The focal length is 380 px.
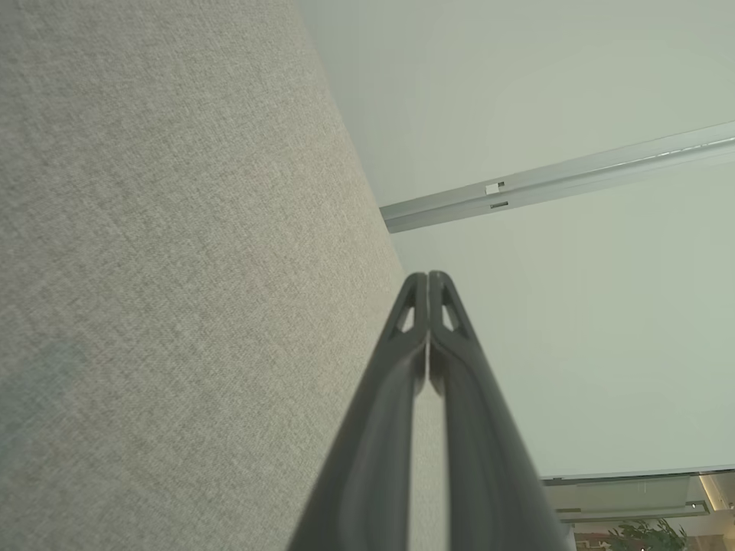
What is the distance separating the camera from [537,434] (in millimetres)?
1086

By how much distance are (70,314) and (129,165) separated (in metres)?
0.064

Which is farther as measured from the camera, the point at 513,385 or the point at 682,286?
the point at 513,385

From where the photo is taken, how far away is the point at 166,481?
0.520ft

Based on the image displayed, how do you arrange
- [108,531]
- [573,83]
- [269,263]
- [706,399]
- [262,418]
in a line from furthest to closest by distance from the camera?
[706,399] > [573,83] > [269,263] > [262,418] > [108,531]

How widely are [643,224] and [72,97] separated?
2.744ft

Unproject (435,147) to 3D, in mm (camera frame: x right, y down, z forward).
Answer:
(129, -243, 682)

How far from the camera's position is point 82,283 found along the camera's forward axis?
0.142 metres

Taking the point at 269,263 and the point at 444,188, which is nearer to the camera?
the point at 269,263

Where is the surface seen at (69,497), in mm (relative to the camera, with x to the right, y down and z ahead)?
(-96, 72, 130)

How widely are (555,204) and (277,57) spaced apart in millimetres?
603

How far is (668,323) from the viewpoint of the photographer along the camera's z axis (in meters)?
0.770

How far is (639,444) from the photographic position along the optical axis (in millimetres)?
1009

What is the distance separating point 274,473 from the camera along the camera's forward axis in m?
0.207

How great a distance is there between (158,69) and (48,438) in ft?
0.519

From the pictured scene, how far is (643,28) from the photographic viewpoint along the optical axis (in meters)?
0.494

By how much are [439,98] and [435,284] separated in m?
0.634

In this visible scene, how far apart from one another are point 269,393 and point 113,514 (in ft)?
0.275

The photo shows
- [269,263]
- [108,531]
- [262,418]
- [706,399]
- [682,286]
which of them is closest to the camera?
[108,531]

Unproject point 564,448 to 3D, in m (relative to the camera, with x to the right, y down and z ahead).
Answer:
(0.612, 0.541, 1.098)

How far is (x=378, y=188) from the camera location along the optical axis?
75.9 cm

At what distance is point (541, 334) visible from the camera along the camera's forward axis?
0.873 meters
